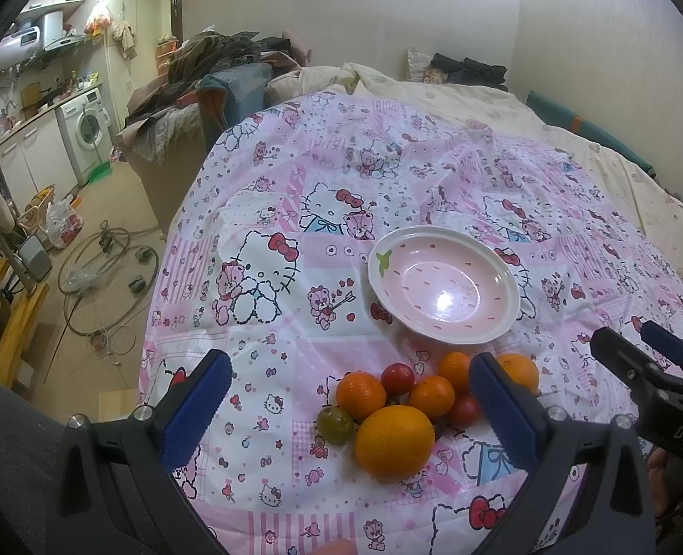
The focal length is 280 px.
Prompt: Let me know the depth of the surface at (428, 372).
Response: roughly 10.4 inches

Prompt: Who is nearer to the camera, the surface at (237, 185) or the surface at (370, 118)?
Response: the surface at (237, 185)

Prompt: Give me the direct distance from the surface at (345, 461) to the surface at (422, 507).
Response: roughly 3.0 inches

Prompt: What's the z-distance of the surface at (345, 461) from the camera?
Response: roughly 7.6 inches

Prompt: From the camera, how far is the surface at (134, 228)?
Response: roughly 45.2 inches

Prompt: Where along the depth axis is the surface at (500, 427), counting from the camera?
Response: roughly 2.8 inches

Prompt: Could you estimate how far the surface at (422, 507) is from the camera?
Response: roughly 6.3 inches

